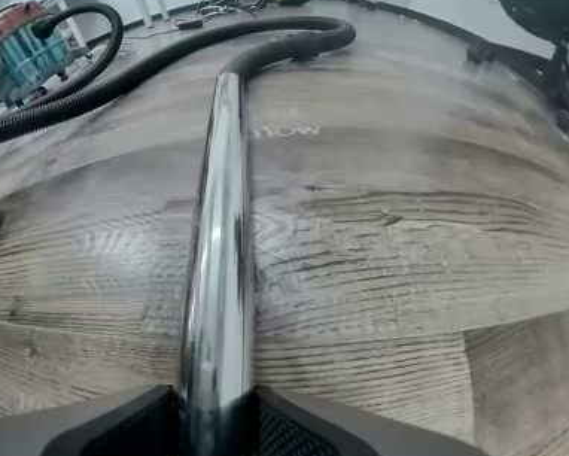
Could you work out the distance between the shiny chrome metal wand tube at (x=219, y=203) and the point at (x=401, y=149)? (in centimetres)
Answer:
15.0 cm
Could you work out the distance between the point at (x=18, y=195) and the point at (x=391, y=143)? (in centimetres)
Answer:
41.5 cm
Could you work out the distance between the point at (x=356, y=91) and the point at (x=343, y=195)? (in centimetres)
Answer:
15.8 cm
Could you work out the distance between the point at (x=331, y=130) and the point at (x=219, y=440)? (in centimetres)
Answer:
22.8 cm
Please identify which of the shiny chrome metal wand tube at (x=219, y=203) and the point at (x=401, y=149) is nearest the camera.
Answer:
The shiny chrome metal wand tube at (x=219, y=203)
